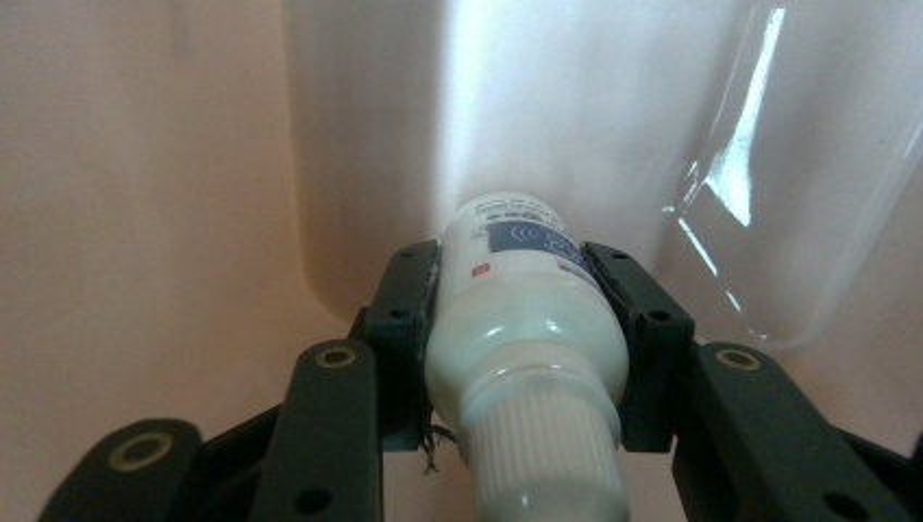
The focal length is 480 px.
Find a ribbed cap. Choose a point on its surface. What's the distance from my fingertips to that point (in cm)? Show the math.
Where the fingertips would meet: pixel (498, 288), depth ~ 11.2 cm
Ribbed cap: pixel (540, 444), depth ~ 5.7 cm
Forward = object depth - fingertip depth = 5.7 - 11.2 = -5.5 cm
Right of the fingertips ~ 0.1 cm
Down from the fingertips ~ 1.6 cm
Straight-line distance = sqrt(forward**2 + right**2 + down**2) = sqrt((-5.5)**2 + 0.1**2 + 1.6**2) = 5.7 cm
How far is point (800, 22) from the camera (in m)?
0.10
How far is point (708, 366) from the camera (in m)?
0.07
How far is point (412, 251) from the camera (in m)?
0.12
